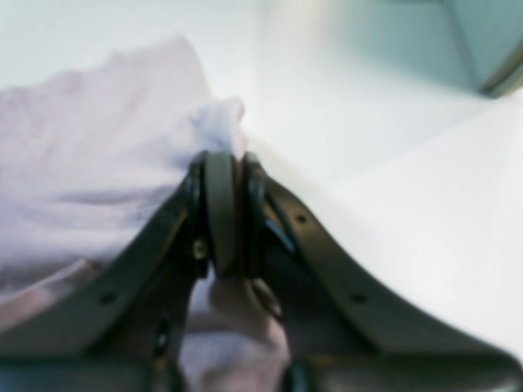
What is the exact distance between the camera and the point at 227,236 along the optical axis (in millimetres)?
95

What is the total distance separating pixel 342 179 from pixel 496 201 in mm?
90

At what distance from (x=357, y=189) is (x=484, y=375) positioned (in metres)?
0.153

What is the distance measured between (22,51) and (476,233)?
352 mm

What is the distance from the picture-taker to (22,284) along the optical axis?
14.5cm

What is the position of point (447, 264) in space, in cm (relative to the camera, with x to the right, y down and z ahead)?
(9.9, 3.7, 17.0)

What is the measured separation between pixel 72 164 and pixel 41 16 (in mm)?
182

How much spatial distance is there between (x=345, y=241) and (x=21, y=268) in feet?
0.574

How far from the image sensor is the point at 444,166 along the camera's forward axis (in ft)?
0.643

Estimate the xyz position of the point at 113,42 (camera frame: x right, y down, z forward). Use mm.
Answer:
(-122, -128, 237)

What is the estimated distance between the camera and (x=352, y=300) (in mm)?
57

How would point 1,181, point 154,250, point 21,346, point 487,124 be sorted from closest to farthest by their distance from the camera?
point 21,346, point 154,250, point 1,181, point 487,124

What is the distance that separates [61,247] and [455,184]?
0.752 ft

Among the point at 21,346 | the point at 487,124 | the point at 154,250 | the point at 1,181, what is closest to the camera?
the point at 21,346

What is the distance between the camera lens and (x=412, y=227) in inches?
7.01

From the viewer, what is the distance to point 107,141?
7.00 inches

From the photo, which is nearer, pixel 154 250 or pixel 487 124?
pixel 154 250

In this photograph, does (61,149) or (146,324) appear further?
(61,149)

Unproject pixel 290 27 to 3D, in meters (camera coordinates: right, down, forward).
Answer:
(0.023, -0.139, 0.249)

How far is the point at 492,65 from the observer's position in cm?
19.9

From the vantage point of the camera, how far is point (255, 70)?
22.7 centimetres

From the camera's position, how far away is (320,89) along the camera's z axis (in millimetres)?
220

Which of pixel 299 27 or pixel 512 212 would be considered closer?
pixel 512 212
